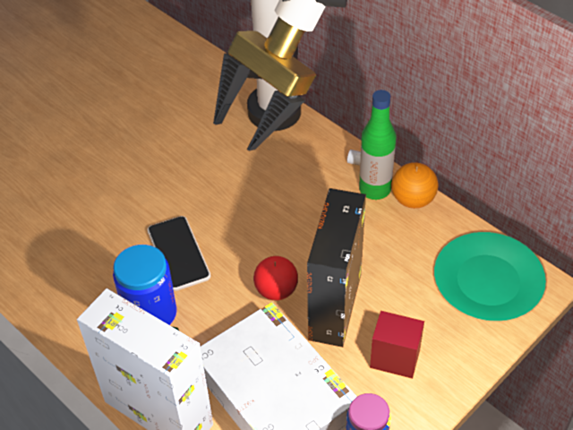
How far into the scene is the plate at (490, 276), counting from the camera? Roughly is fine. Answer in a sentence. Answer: In this image, the depth of the plate at (490, 276) is roughly 5ft.
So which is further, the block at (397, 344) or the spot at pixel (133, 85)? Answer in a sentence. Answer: As for the block at (397, 344) and the spot at pixel (133, 85), the farther away is the spot at pixel (133, 85).
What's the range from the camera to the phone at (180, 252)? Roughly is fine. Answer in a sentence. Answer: The phone at (180, 252) lies at roughly 6ft from the camera.
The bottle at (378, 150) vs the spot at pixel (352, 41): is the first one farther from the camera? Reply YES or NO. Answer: NO.
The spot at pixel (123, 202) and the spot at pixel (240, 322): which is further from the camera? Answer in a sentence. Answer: Of the two, the spot at pixel (123, 202) and the spot at pixel (240, 322), the farther is the spot at pixel (123, 202).
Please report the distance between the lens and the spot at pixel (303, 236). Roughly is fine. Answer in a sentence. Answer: The range from the camera to the spot at pixel (303, 236) is 6ft.
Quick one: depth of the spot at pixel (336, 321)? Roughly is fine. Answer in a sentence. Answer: By my estimate, the spot at pixel (336, 321) is 5ft from the camera.
